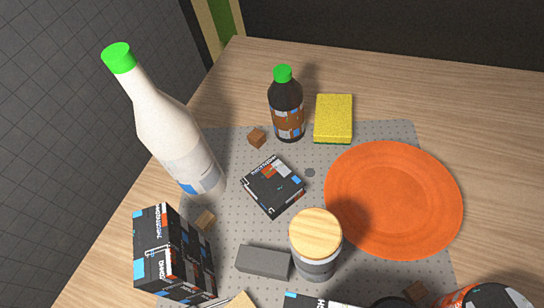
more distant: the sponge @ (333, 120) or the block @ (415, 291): The sponge.
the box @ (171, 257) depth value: 31 cm.
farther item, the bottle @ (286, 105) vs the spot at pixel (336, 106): The spot at pixel (336, 106).
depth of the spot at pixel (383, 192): 49 cm.
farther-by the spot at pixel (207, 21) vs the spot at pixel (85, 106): 174 cm.
